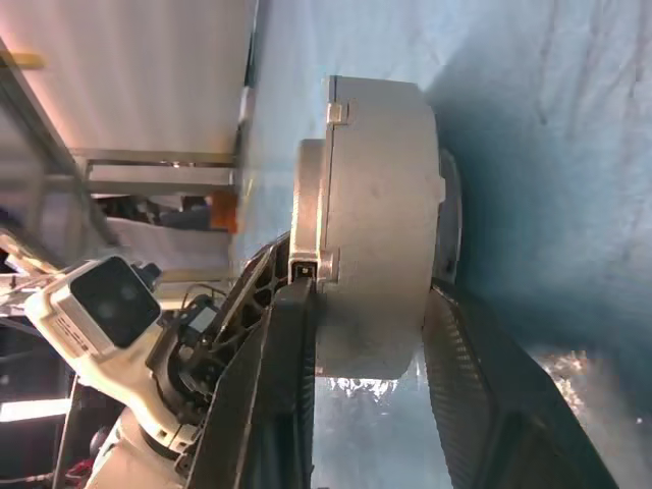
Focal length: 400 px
[request] How far away from the viewer does the point at x=168, y=351 sit? Round it.
[reply] approximately 0.18 meters
[request] Is the point at x=284, y=417 less than 0.03 meters away from where the picture was taken?
[reply] no
[request] What's the camera depth reading for the point at x=222, y=391? Round it.
[reply] approximately 0.07 meters
[request] Quick one: how much further out is the point at x=576, y=70 than the point at x=257, y=417? Round it.
[reply] approximately 0.02 meters
